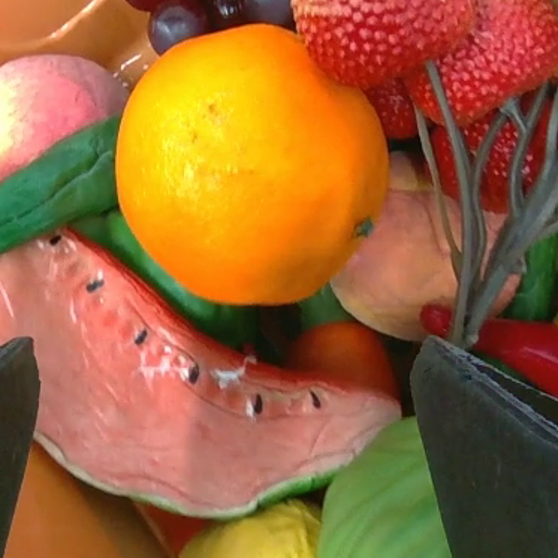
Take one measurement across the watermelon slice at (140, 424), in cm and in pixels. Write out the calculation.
Actual size ≈ 5.5 cm
Opposite edges: (106, 491), (191, 328)
Apparent size = √((191 - 106)² + (491 - 328)²) = 184 px
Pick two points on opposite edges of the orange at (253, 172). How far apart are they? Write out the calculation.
Actual size ≈ 6.8 cm
Opposite edges: (144, 78), (349, 256)
Apparent size = √((349 - 144)² + (256 - 78)²) = 271 px
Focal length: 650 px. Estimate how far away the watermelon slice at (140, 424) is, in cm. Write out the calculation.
Depth = focal length · actual size / apparent size = 650 · 5.5 / 184 = 19.4 cm
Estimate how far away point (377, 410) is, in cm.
20.1
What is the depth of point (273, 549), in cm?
19.2
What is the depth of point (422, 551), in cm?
14.2
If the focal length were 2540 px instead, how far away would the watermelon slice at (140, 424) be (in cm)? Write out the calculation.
Depth = focal length · actual size / apparent size = 2540 · 5.5 / 184 = 75.9 cm
